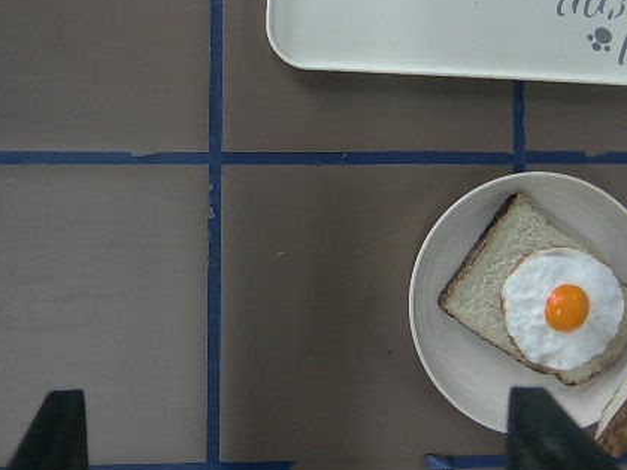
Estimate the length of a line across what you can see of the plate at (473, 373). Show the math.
Actual size: about 19.5 cm
Edges: (456, 406), (606, 194)
Apparent size = sqrt((606 - 456)^2 + (406 - 194)^2) = 260 px
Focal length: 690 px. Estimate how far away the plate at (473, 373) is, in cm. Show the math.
Depth = focal length * actual size / apparent size = 690 * 19.5 / 260 = 51.8 cm
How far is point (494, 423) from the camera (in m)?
0.515
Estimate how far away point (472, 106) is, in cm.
54.5
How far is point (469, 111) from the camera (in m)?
0.545
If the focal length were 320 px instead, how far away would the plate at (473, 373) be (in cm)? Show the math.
Depth = focal length * actual size / apparent size = 320 * 19.5 / 260 = 24.0 cm
